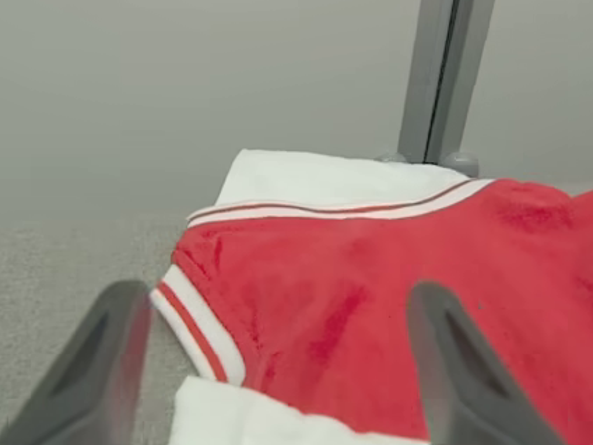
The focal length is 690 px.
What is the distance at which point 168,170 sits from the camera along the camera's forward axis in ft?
1.991

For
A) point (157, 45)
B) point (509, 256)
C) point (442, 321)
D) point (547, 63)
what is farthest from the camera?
point (547, 63)

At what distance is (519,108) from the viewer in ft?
2.108

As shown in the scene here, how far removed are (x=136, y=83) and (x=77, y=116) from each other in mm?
56

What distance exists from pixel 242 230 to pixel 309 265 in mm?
41

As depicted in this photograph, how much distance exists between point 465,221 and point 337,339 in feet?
0.365

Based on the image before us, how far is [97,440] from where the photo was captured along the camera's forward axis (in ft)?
0.265

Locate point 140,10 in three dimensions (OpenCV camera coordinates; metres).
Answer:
(-0.117, -0.161, 0.531)

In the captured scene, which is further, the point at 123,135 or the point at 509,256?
the point at 123,135

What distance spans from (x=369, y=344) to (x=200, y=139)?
0.401 metres

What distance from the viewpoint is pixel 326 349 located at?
0.724 ft

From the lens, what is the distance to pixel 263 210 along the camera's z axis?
30.9 cm

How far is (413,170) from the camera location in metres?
0.363

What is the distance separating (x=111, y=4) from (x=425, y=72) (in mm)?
268

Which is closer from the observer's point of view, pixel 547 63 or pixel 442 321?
pixel 442 321

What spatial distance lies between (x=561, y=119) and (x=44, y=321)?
1.812ft

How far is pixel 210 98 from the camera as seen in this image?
0.579 meters

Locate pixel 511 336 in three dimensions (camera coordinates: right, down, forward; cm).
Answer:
(7.6, 4.0, 23.8)

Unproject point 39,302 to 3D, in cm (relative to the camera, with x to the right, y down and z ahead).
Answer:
(-9.6, 3.1, 25.7)

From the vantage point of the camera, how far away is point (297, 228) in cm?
28.7

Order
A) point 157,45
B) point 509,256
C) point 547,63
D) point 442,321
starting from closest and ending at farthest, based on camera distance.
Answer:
point 442,321
point 509,256
point 157,45
point 547,63

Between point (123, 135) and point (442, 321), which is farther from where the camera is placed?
point (123, 135)

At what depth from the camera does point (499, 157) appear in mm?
669
